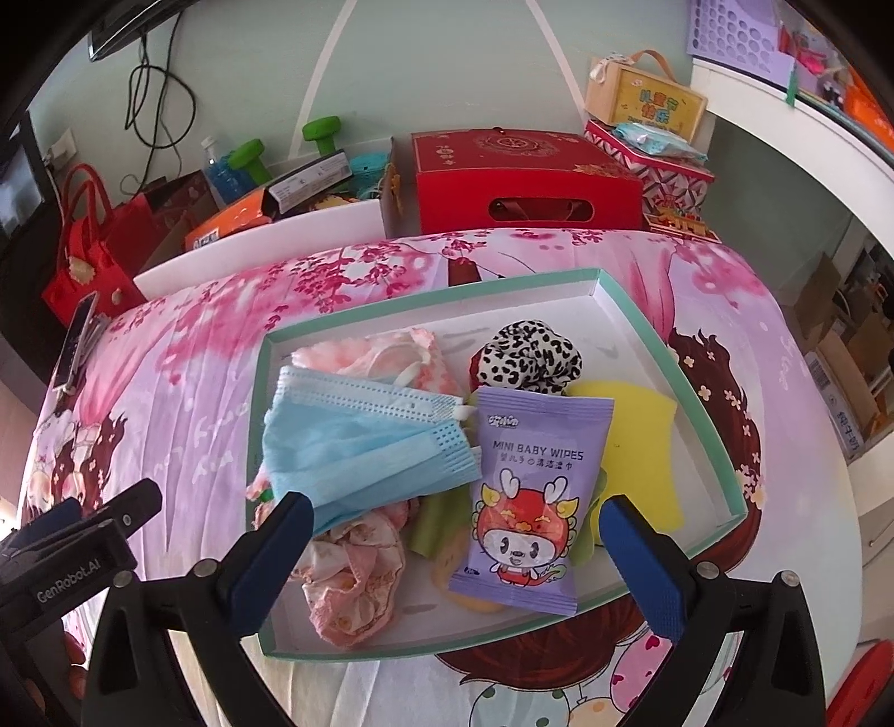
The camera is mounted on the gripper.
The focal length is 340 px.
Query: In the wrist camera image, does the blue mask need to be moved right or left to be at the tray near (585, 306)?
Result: right
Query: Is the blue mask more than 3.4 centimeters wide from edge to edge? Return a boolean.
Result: true
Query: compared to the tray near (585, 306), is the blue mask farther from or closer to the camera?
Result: closer
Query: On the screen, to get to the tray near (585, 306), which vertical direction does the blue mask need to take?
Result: up
